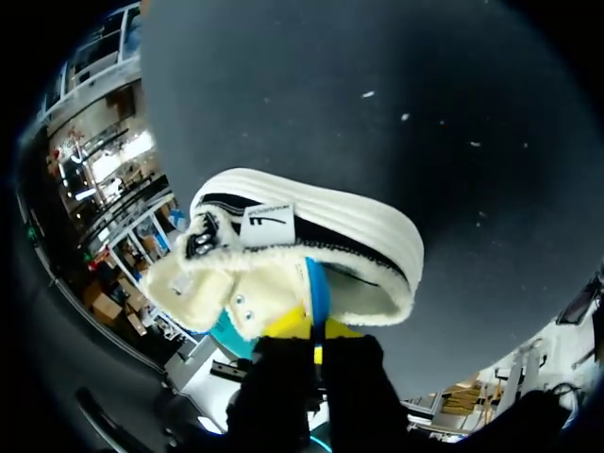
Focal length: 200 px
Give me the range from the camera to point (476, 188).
I'd estimate 79 millimetres.

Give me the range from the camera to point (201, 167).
I'd estimate 232 millimetres.

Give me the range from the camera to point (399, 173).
I'd estimate 104 millimetres.

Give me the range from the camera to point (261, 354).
I'd estimate 67 millimetres.

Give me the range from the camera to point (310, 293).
I'd estimate 101 millimetres.

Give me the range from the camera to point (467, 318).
I'd estimate 132 millimetres.

